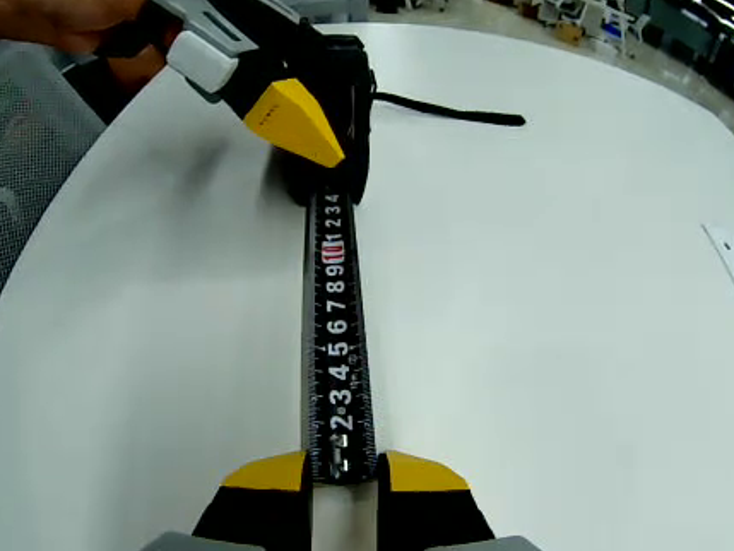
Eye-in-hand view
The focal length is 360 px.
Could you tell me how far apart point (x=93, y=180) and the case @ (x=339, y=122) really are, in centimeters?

Approximately 22 centimeters.

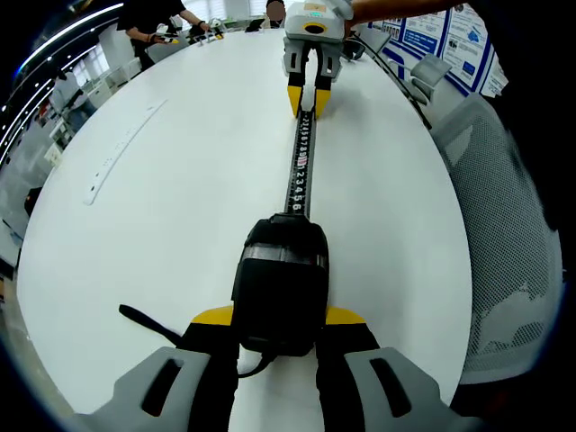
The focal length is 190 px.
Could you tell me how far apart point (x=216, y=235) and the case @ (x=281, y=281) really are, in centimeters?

Approximately 12 centimeters.

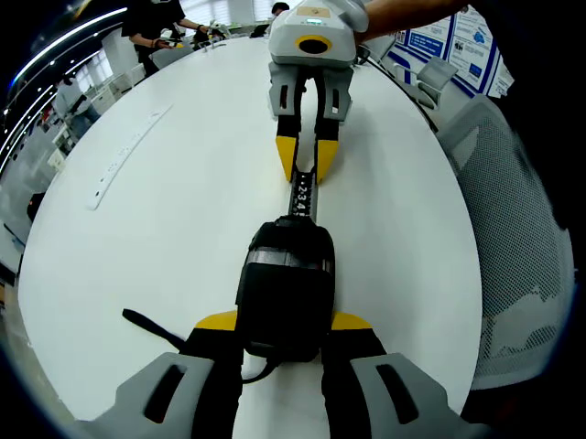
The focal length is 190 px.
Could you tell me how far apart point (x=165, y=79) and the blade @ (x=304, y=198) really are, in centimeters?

Approximately 88 centimeters.

